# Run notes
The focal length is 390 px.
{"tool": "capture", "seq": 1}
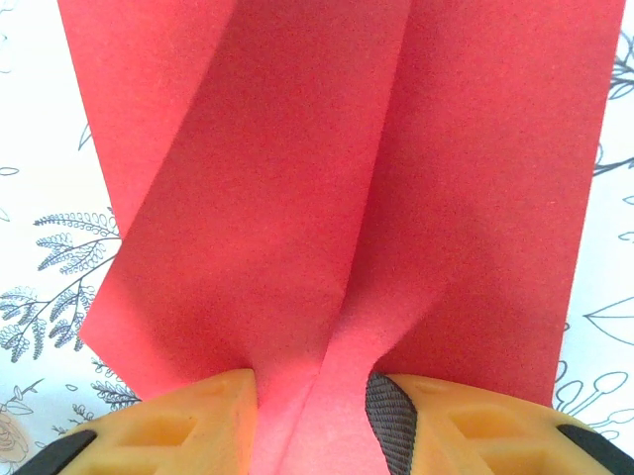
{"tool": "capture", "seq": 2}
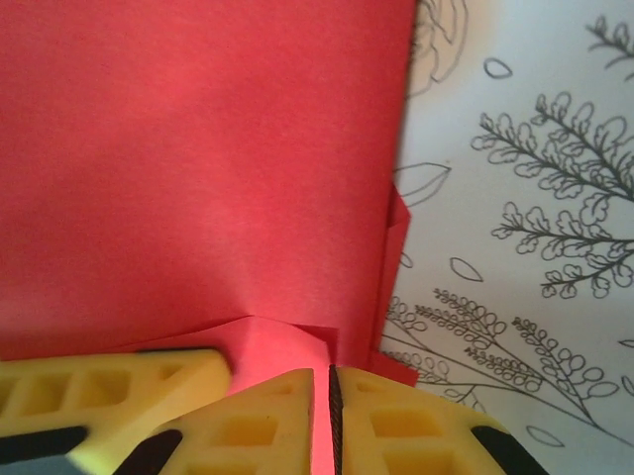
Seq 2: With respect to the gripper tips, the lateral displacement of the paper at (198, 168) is 1 inch to the left.
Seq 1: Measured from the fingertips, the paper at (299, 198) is 2 inches away.
